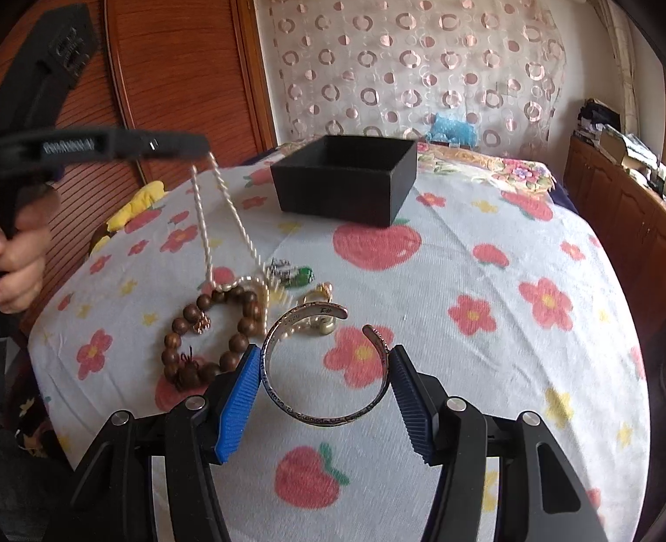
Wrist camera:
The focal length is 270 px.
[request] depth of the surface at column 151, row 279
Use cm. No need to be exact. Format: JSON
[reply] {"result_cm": 24}
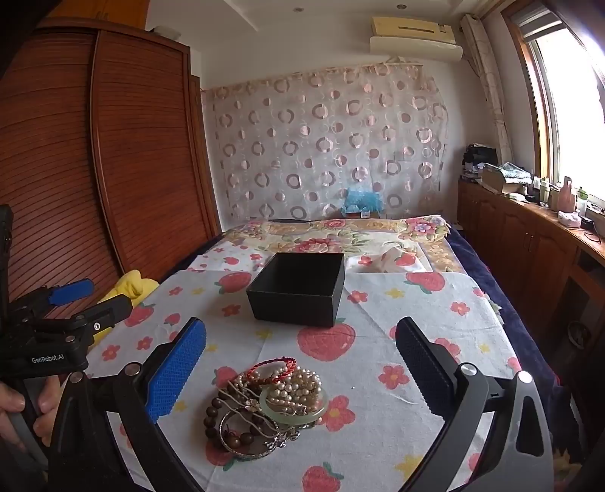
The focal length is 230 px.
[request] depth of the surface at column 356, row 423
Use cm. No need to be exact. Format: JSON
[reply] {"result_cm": 19}
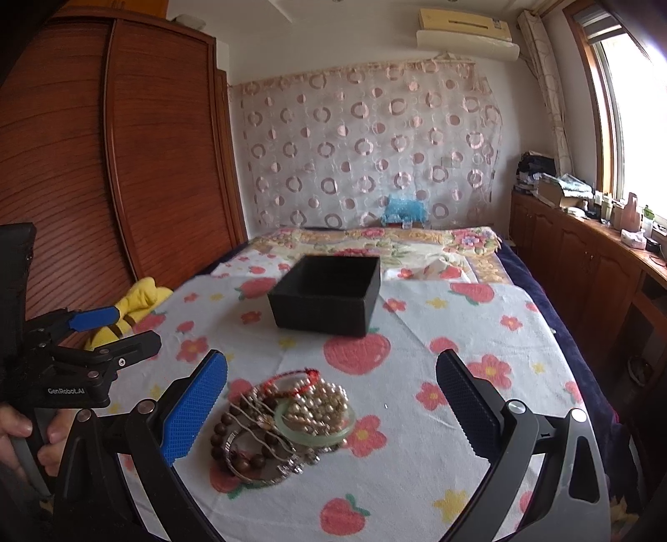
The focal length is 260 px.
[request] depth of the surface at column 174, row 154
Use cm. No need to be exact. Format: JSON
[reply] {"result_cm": 91}
